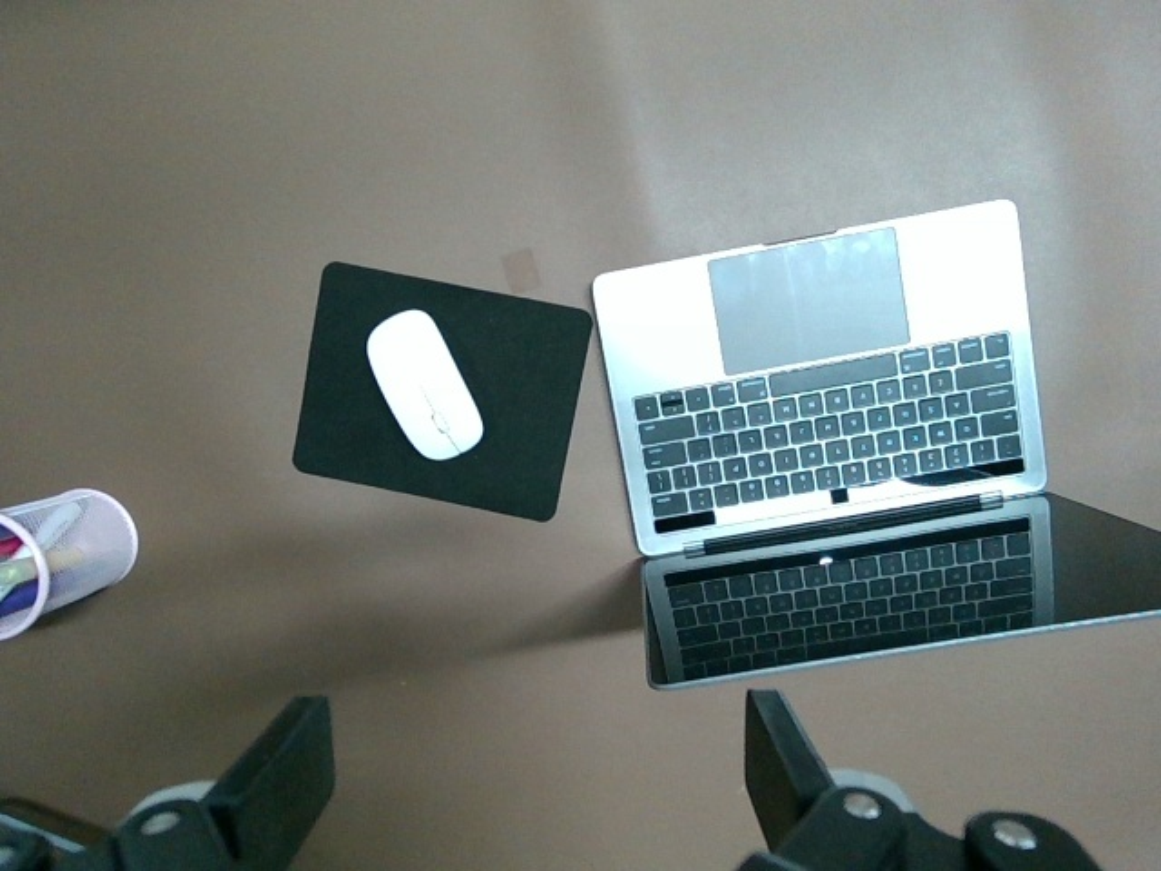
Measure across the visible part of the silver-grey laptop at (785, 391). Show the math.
True size: about 30.2 cm
Endpoints: (615, 421), (1031, 348)
Size in the image = sqrt((1031 - 615)^2 + (421 - 348)^2) = 422 px
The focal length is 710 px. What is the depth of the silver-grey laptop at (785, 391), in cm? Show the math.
Distance = focal length * true size / size in the image = 710 * 30.2 / 422 = 50.8 cm
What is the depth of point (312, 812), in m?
0.140
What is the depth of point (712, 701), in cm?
54.3
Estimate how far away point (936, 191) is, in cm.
49.6
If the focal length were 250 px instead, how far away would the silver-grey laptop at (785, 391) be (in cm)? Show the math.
Distance = focal length * true size / size in the image = 250 * 30.2 / 422 = 17.9 cm
